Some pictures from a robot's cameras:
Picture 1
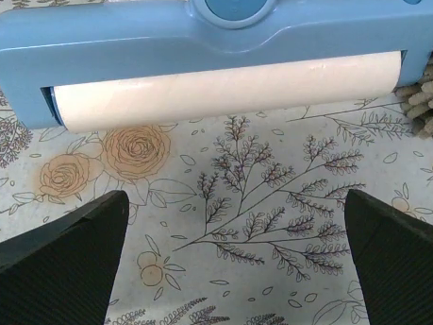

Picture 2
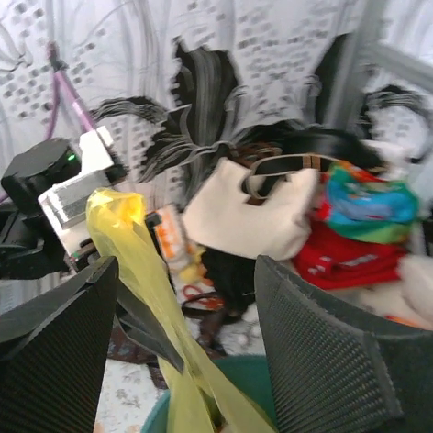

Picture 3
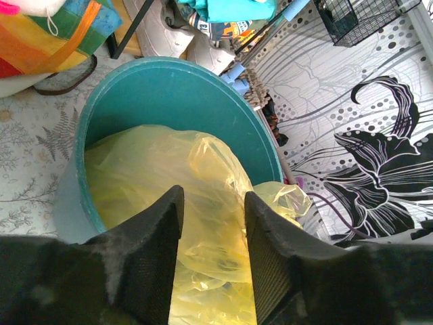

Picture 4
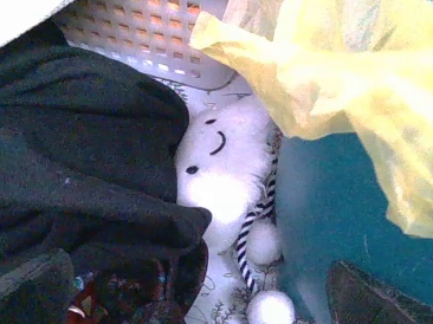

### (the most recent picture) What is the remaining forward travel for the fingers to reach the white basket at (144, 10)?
14.2 centimeters

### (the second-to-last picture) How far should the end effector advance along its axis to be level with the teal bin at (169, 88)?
19.1 centimeters

